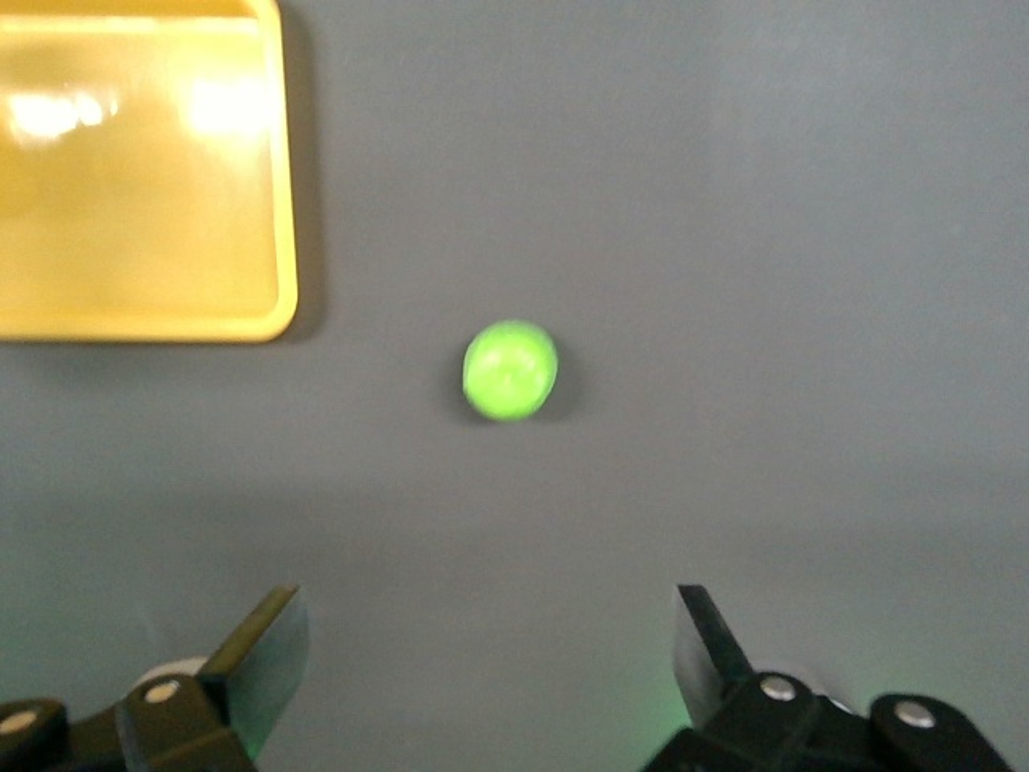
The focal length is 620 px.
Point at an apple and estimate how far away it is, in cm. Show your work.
Pixel: (512, 369)
Opposite edges: (510, 320), (510, 420)
Size in pixels = 420 − 320 = 100 px
Actual size ≈ 7.9 cm
Distance = focal length × actual size / size in pixels = 620 × 7.9 / 100 = 49.0 cm
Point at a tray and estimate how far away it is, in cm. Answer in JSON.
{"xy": [129, 177], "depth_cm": 49.5}
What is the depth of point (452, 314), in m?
0.515
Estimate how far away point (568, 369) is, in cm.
52.2
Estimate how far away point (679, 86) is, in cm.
47.5
